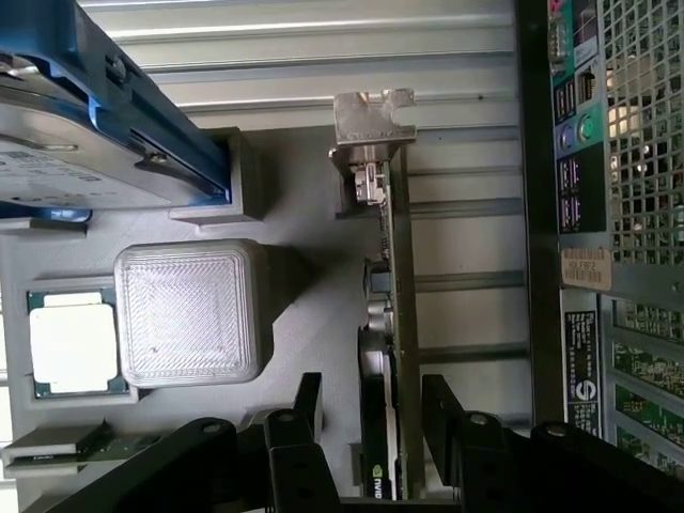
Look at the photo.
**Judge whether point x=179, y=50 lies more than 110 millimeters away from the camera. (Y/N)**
Y

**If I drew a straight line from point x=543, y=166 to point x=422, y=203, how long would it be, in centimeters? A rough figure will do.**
approximately 6 centimeters

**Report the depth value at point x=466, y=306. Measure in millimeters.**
approximately 227 millimeters

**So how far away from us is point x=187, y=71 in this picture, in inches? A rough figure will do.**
approximately 9 inches

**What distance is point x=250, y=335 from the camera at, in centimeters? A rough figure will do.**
approximately 8 centimeters

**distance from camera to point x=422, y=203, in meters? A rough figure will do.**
approximately 0.23 meters

